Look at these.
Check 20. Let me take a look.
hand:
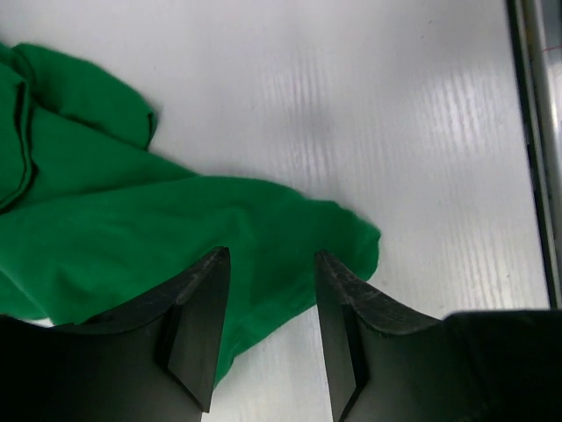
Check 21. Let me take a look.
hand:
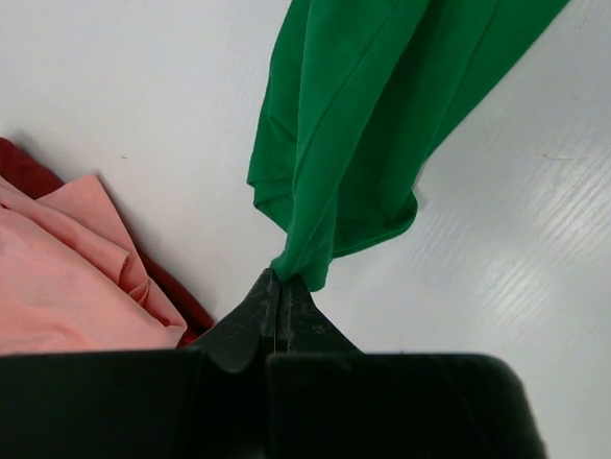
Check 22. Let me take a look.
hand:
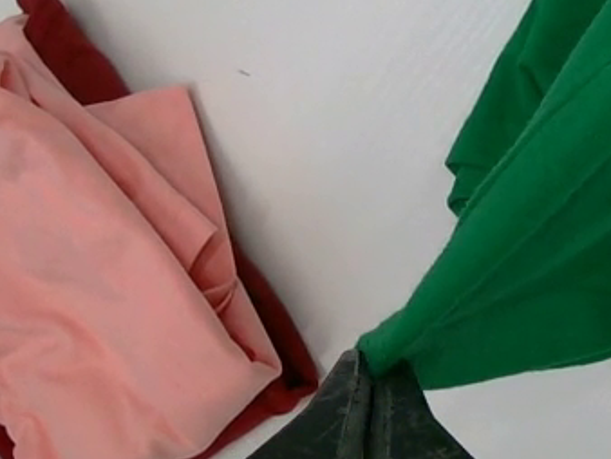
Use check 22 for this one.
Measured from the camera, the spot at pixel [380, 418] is 10.0 cm away.
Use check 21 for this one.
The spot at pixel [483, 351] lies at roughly 26.8 cm from the camera.
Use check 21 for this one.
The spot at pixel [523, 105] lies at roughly 21.7 cm from the camera.
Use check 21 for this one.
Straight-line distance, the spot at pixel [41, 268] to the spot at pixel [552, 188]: 35.4 cm.
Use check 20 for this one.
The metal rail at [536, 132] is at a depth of 16.8 cm.
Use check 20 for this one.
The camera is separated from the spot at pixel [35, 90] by 23.9 cm.
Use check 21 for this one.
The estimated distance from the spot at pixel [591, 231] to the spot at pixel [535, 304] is 5.3 cm.
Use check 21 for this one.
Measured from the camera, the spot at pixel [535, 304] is 24.7 cm away.
